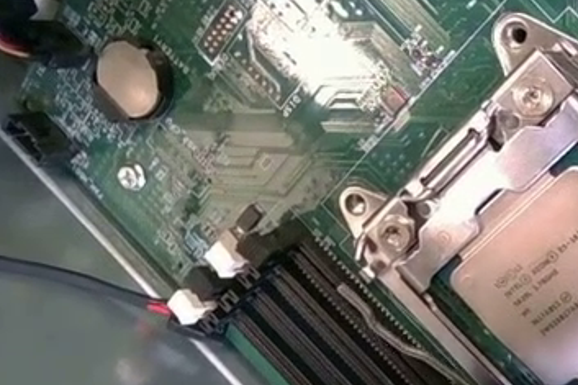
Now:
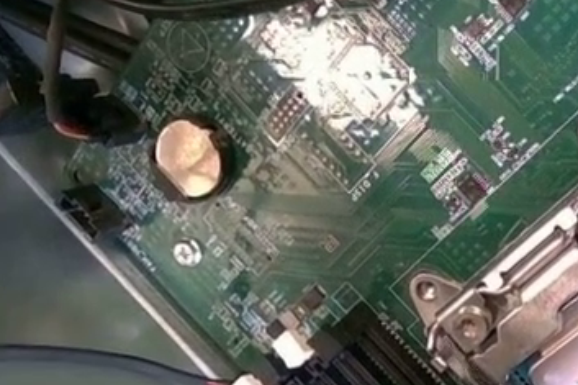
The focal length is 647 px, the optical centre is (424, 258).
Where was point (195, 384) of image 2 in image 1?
[136, 301]
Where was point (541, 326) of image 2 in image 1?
[459, 230]
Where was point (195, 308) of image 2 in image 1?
[141, 234]
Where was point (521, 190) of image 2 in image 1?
[440, 98]
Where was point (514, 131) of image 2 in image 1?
[432, 39]
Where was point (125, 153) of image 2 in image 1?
[70, 79]
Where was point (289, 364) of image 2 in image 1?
[221, 275]
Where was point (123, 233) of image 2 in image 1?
[71, 161]
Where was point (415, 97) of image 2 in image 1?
[338, 9]
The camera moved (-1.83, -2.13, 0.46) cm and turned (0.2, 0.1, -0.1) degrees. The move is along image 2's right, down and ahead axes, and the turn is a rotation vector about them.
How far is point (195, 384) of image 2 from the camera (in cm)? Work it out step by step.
In image 1: (136, 301)
Lens distortion: small
Corrected for the turn = (136, 301) rotated by (-0.2, -0.1, 0.1) degrees = (135, 303)
Disparity in y = 303 − 384 = -81 px
Pixels from centre = 303 − 258 = 45 px
Depth = (focal length × move down − pixels from centre × move ahead) ÷ disparity = (647 × (-2.13) − 45 × 0.46) ÷ (-81) = (-1378.11 − 20.7) ÷ (-81) = -1398.81 ÷ (-81) = 17.3 cm
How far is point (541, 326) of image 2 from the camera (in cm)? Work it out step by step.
In image 1: (459, 230)
Lens distortion: small
Corrected for the turn = (459, 230) rotated by (-0.2, -0.1, 0.1) degrees = (458, 232)
Disparity in y = 232 − 326 = -94 px
Pixels from centre = 232 − 258 = -26 px
Depth = (focal length × move down − pixels from centre × move ahead) ÷ disparity = (647 × (-2.13) − (-26) × 0.46) ÷ (-94) = (-1378.11 − (-11.96)) ÷ (-94) = -1366.15 ÷ (-94) = 14.5 cm
